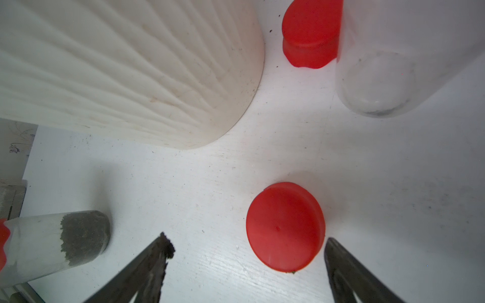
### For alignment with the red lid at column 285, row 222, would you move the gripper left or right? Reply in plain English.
Measured against the claw, the red lid at column 285, row 222 lies right.

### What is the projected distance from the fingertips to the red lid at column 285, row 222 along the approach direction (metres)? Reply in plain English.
For the fingertips to be even with the red lid at column 285, row 222, the arm must advance 0.041 m.

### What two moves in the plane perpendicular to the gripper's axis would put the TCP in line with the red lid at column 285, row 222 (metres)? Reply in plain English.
To line the gripper up with the red lid at column 285, row 222 in its own frame, it should move 0.034 m right and 0.027 m down.

